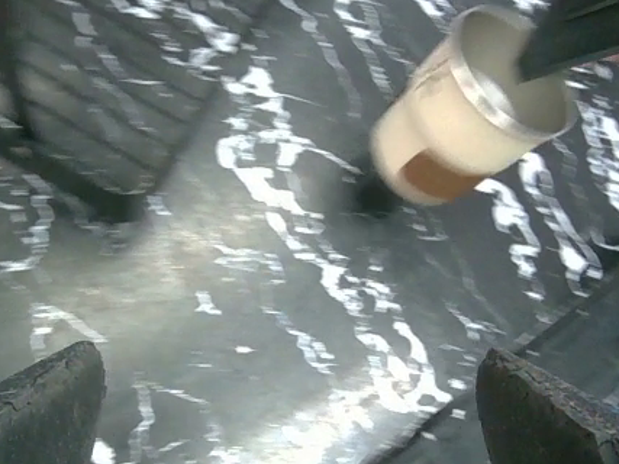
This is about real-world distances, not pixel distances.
Query: How far do you reckon point (x=295, y=354) is from point (x=287, y=296)?
Result: Approximately 1.4 inches.
Query: How far does point (x=432, y=326) lie from the point of view of this shot?
Result: Roughly 16.1 inches from the viewpoint.
Query: Check if point (x=486, y=184) is closer to camera than point (x=295, y=354).
Result: no
